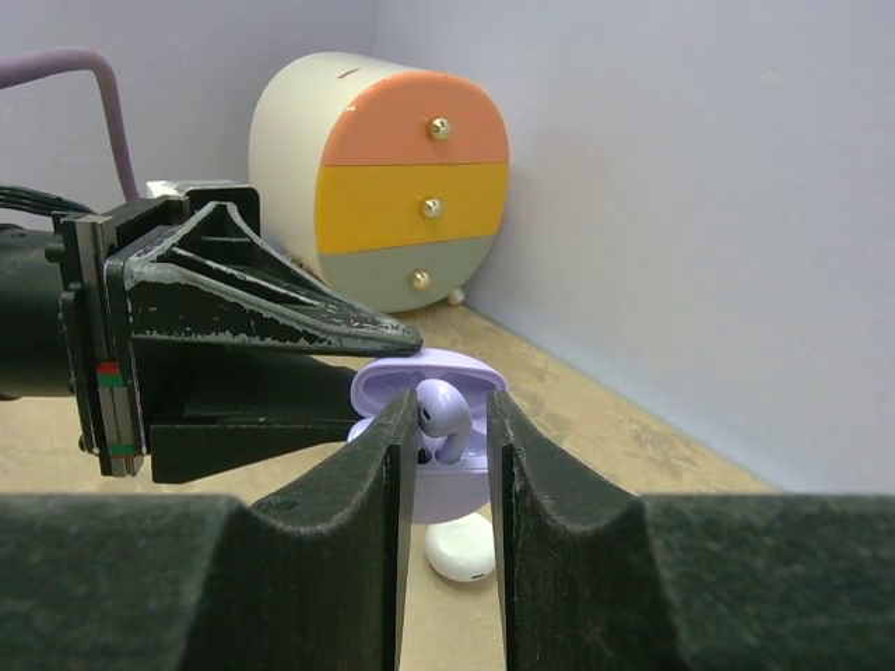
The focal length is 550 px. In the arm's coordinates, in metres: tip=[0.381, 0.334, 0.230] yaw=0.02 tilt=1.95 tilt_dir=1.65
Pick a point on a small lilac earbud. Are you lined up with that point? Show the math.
Small lilac earbud: pixel (445, 415)
Spot straight below the gripper: (450, 410)
Gap right in the picture ≈ -0.002 m
Gap up in the picture ≈ -0.002 m
Picture right, in the arm's axes = (cos(yaw), sin(yaw)) = (cos(0.02), sin(0.02)) = (1.000, 0.020)
Picture up, in the arm's axes = (-sin(yaw), cos(yaw)) = (-0.020, 1.000)
Move = gap right × picture right + gap up × picture up = -0.002 × (1.000, 0.020) + (-0.002) × (-0.020, 1.000) = (-0.002, -0.002) m
Target = tip + move = (0.381, 0.334) + (-0.002, -0.002) = (0.379, 0.332) m
Length of the move = √((-0.002)² + (-0.002)²) = 0.003 m
Lined up (within 0.02 m)? 0.003 < 0.02, so yes
